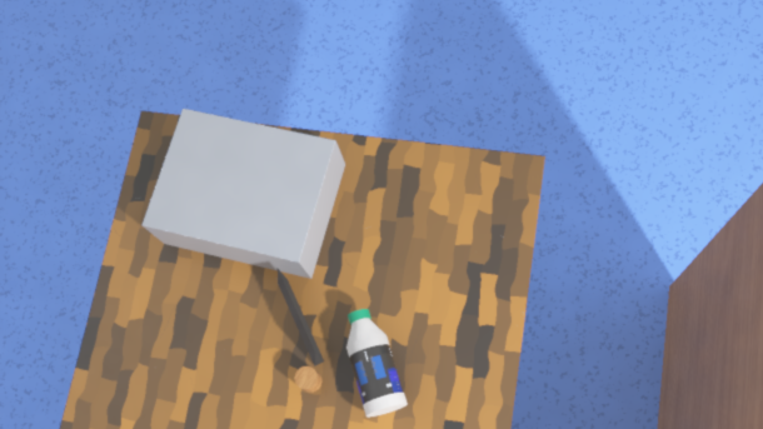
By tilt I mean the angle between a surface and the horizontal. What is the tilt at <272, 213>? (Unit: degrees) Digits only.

0

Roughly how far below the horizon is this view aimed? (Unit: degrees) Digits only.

70

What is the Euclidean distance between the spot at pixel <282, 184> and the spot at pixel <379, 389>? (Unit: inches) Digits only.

12.2

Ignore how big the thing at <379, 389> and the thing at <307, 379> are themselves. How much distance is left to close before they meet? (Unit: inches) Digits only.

1.9

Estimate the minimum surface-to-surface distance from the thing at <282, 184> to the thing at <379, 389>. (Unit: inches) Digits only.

3.3

